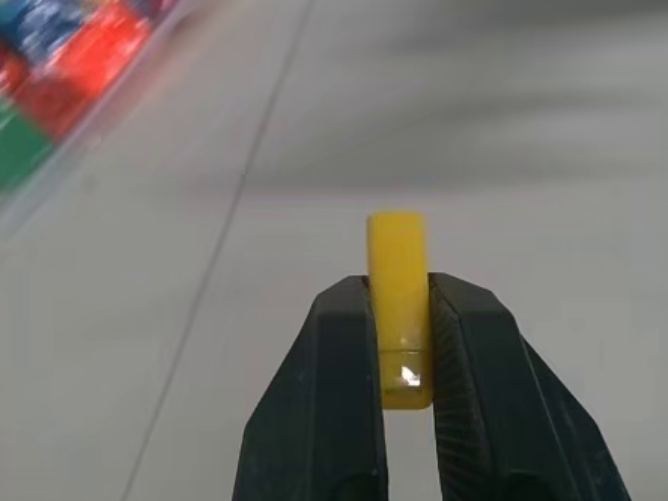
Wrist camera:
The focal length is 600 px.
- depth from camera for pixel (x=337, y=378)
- 2.7 inches
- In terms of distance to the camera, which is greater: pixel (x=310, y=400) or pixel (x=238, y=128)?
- Pixel (x=238, y=128)
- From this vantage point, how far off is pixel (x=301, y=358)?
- 2.9 inches
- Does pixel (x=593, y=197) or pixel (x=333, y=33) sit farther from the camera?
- Pixel (x=333, y=33)
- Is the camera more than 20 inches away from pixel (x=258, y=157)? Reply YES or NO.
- NO
